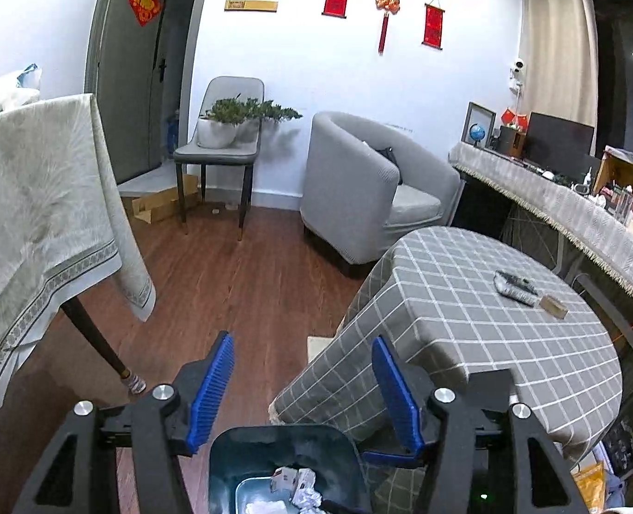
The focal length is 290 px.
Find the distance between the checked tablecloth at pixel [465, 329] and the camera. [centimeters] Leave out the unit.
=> 28.1
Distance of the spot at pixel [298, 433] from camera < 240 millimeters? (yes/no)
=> No.
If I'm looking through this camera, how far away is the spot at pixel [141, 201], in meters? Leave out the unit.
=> 1.444
